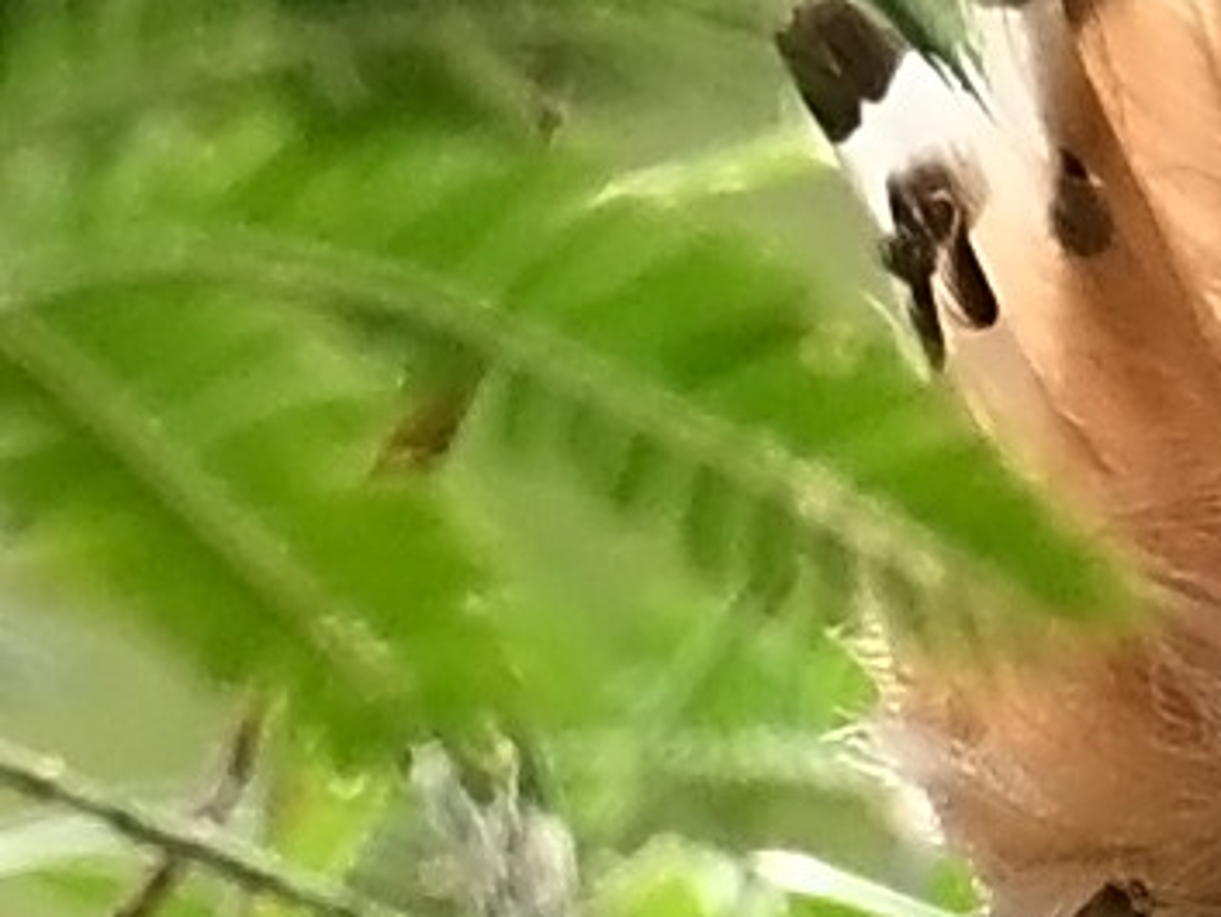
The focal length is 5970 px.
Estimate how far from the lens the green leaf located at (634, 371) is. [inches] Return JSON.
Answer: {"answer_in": 8.5}
